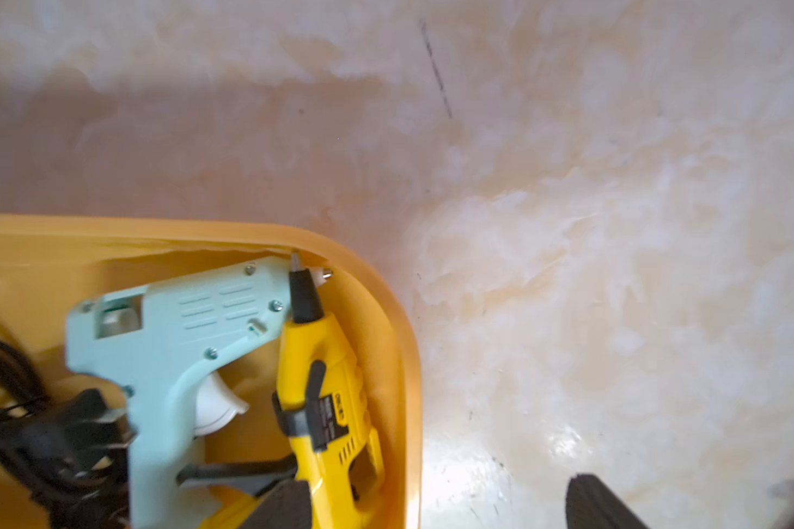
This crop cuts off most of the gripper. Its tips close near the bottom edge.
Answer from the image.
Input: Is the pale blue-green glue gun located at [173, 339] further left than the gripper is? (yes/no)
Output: Yes.
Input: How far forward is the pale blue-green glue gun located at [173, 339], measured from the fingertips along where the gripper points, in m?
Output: 0.069 metres in the pointing direction.
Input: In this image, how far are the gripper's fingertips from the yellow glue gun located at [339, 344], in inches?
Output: Distance is 3.3 inches.
